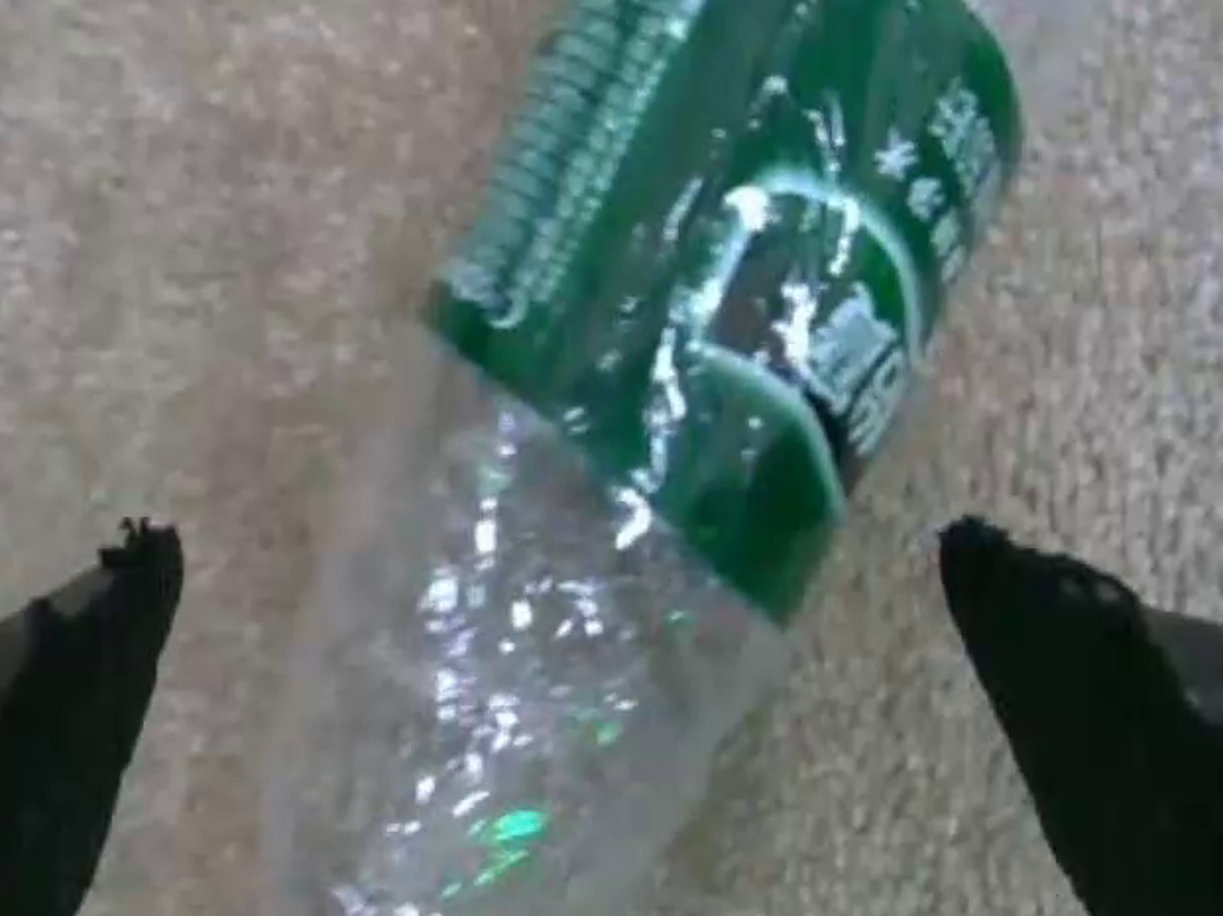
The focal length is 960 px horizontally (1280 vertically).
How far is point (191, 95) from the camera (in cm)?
16.3
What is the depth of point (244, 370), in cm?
16.3
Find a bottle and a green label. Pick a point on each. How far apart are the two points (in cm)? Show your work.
Bottle: at (795, 69), depth: about 10.7 cm
Green label: at (761, 148), depth: about 10.7 cm
Difference across the image: about 0.7 cm
Depth difference = 10.7 - 10.7 = 0.0 cm
Straight-line distance = sqrt(difference across the image^2 + depth difference^2) = sqrt(0.7^2 + 0.0^2) = 0.7 cm
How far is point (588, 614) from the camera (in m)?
0.115
